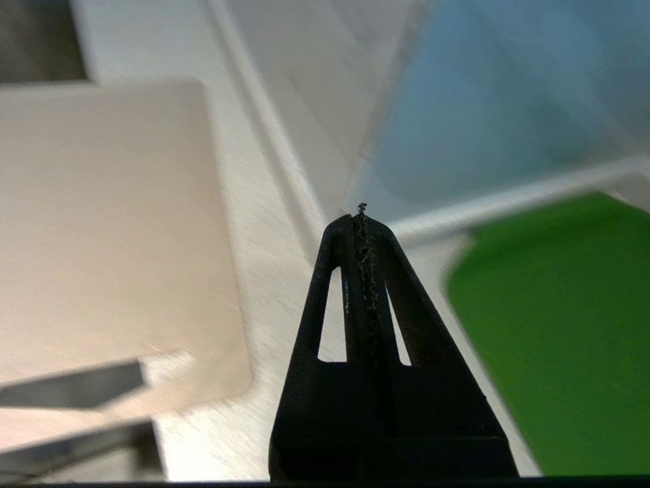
Give me the difference in range between the spot at (451, 251) and the spot at (217, 281), the first being farther. Give it in centimetres. No need to be exact.
6
What's the range from the camera to the spot at (158, 444)? Give it in centimetres. No need to be exact.
33
Distance, the spot at (231, 173) to the spot at (451, 251)? Give it in centimetres. No need to be exact.
25
depth from camera for the spot at (600, 415)
Give it in centimetres. No need to be exact.
39
Depth reading at the spot at (30, 255)? Give it in centimetres. No need to be exact.
38
